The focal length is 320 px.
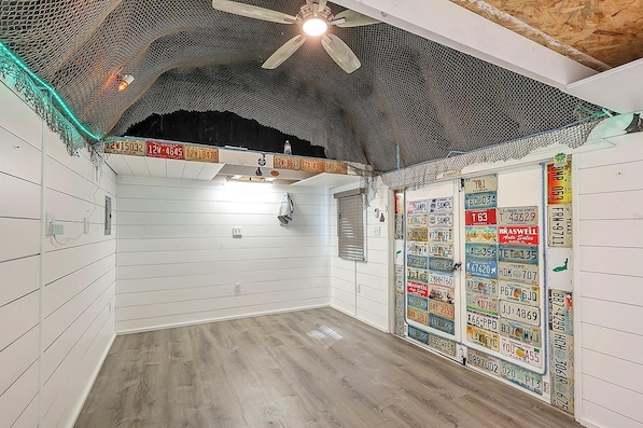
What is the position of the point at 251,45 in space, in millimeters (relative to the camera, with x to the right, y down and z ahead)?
(-598, -1438, 2776)

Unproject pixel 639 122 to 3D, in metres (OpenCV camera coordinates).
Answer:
(1.94, -0.56, 1.94)

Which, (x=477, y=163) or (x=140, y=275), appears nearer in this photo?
(x=477, y=163)

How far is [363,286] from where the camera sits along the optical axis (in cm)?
453

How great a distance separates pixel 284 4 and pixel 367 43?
28.5 inches

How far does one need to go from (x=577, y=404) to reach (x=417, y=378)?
1.14 metres

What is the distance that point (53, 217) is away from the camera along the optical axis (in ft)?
6.12

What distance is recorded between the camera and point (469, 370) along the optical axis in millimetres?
3005

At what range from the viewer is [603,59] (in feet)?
5.53

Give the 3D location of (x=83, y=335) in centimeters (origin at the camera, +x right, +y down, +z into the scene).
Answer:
(-185, 95, 253)

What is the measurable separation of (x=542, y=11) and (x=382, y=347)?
10.6 feet

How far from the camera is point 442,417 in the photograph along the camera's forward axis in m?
2.27

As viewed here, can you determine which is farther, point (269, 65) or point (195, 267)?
point (195, 267)

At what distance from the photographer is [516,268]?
8.79ft

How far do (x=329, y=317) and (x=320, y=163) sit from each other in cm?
230

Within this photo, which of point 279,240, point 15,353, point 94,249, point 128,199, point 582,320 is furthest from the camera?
point 279,240

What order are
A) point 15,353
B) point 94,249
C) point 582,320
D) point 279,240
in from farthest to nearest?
point 279,240, point 94,249, point 582,320, point 15,353

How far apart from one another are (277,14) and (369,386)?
2.85 m

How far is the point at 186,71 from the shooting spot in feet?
9.44

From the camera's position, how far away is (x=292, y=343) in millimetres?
3710

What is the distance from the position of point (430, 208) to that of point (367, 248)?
122 centimetres

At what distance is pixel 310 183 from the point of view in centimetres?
481

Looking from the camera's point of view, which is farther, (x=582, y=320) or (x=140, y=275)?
(x=140, y=275)
